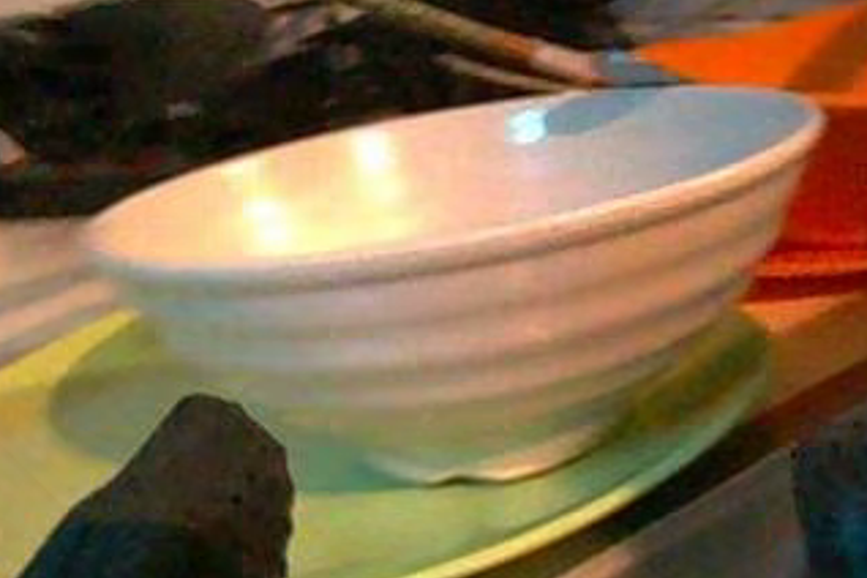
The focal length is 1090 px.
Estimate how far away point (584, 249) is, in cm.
17.9
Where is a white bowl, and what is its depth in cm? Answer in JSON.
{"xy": [445, 293], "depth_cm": 17.9}
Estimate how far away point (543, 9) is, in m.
0.678
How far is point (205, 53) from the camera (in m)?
0.282
